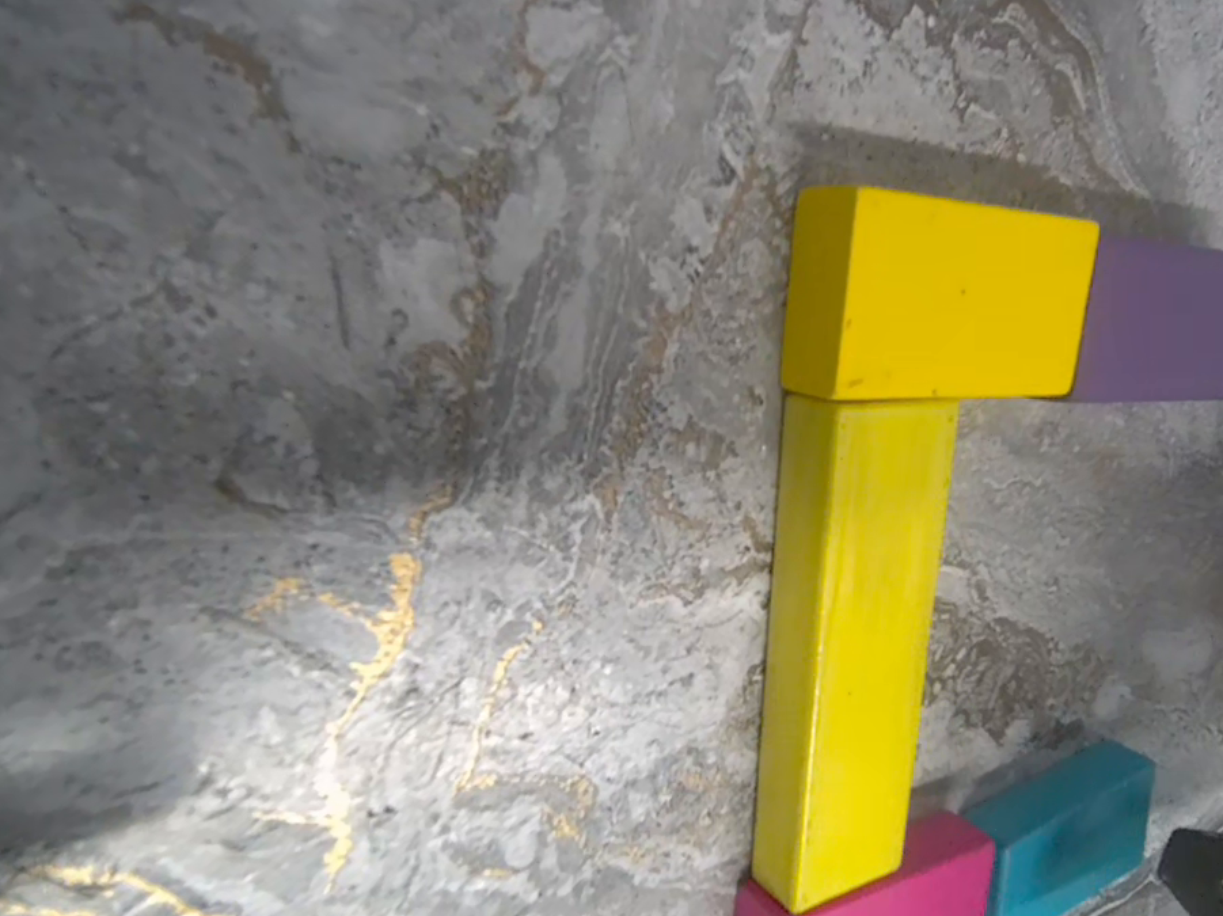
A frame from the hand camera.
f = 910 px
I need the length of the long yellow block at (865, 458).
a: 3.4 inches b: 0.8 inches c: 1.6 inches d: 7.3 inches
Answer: a
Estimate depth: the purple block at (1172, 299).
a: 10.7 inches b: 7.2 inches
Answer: b
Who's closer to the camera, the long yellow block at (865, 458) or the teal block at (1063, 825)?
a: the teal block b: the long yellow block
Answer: b
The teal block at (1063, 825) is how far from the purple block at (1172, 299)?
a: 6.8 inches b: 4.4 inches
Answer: b
